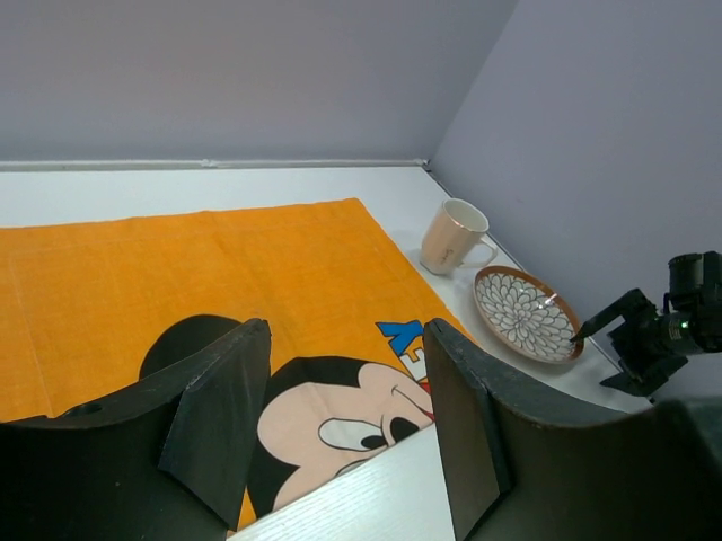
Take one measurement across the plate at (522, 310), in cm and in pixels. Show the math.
Physical size ≈ 20.2 cm
Edges: (482, 269), (572, 359)
Size in the image = sqrt((572 - 482)^2 + (359 - 269)^2) = 127 px
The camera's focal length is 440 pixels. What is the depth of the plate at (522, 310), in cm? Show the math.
Distance = focal length * physical size / size in the image = 440 * 20.2 / 127 = 70.0 cm
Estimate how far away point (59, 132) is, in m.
0.602
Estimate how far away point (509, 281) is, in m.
0.781
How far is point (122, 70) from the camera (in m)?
0.584
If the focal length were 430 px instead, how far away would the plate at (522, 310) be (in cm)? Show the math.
Distance = focal length * physical size / size in the image = 430 * 20.2 / 127 = 68.4 cm
